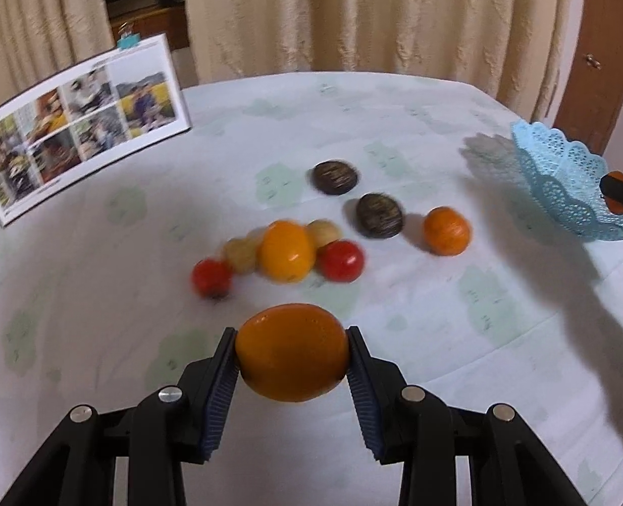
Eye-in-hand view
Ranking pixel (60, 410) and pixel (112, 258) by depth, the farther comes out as pixel (112, 258).
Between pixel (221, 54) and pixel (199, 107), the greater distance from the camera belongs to pixel (221, 54).
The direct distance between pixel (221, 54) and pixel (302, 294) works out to 25.2 in.
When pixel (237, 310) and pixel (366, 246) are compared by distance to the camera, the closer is pixel (237, 310).
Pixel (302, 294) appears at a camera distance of 8.2 in.
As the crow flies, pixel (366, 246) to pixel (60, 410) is 10.1 in.
